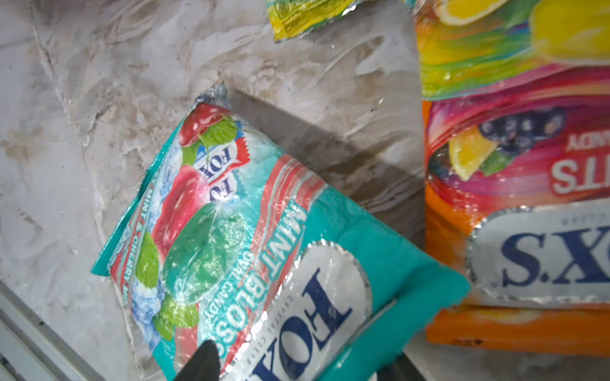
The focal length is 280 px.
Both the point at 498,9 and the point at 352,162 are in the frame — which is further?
the point at 352,162

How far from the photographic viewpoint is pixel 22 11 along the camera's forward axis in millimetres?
234

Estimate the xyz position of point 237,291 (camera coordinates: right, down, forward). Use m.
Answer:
(-0.025, 0.036, 0.105)

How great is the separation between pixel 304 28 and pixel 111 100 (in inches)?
6.10

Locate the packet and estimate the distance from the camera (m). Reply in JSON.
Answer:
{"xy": [250, 249], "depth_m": 0.108}

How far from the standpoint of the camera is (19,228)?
0.22 meters

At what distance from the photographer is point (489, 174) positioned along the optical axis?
106mm

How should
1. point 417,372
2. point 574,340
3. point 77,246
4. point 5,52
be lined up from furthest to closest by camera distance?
point 5,52, point 77,246, point 574,340, point 417,372

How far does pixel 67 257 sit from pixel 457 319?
258 millimetres

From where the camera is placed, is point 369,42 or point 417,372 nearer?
point 417,372

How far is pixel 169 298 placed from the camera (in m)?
0.12

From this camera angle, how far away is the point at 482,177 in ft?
0.35

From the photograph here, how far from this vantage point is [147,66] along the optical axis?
19.2 cm

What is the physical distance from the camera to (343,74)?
6.07 inches

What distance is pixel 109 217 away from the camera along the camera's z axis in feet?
0.65

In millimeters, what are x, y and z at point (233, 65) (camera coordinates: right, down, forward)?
(-44, -72, 173)

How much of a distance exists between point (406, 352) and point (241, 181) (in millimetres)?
111

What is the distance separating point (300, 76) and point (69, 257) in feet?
0.69
